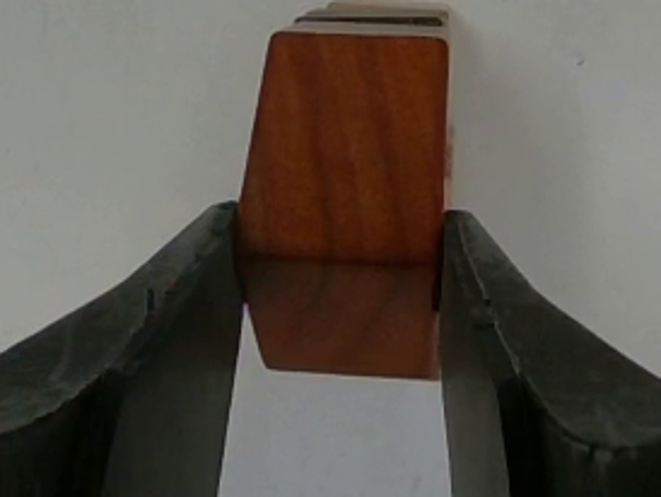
Quick one: depth of the spot at pixel (633,78)? Reply in plain English. -> It's 248 millimetres away.
Compute the depth of the spot at pixel (196,179) in camera coordinates. Reply in plain English. -> 273 millimetres, roughly.
What's the distance between the spot at pixel (1,179) and the spot at pixel (90,428)? Reply in plain English. -> It's about 222 millimetres.
nearer the camera? the spot at pixel (56,208) or the spot at pixel (90,428)
Reply in plain English. -> Pretty sure it's the spot at pixel (90,428).
the depth at the spot at pixel (1,179)? Reply in plain English. -> Close to 281 millimetres.
Which has more distance from the camera: the spot at pixel (141,423) or the spot at pixel (351,196)? Reply in plain English. -> It would be the spot at pixel (351,196).
